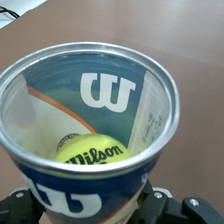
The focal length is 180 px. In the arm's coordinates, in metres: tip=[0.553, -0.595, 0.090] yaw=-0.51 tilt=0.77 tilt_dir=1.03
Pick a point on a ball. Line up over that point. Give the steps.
Ball: at (92, 151)
Where the gripper would land: (94, 182)
Gap right in the image: about 0.000 m
Gap up in the image: about 0.010 m
Image right, in the arm's axes = (cos(yaw), sin(yaw)) = (cos(-0.51), sin(-0.51)) = (0.873, -0.488)
Image up, in the arm's axes = (-sin(yaw), cos(yaw)) = (0.488, 0.873)
Move = gap right * image right + gap up * image up = 0.000 * (0.873, -0.488) + 0.010 * (0.488, 0.873) = (0.005, 0.009) m
Goal = tip + move = (0.553, -0.595) + (0.005, 0.009) = (0.558, -0.586) m
Length of the move = sqrt(0.005^2 + 0.009^2) = 0.010 m
Lined up before the move (within 0.02 m)? 0.010 < 0.02, so yes
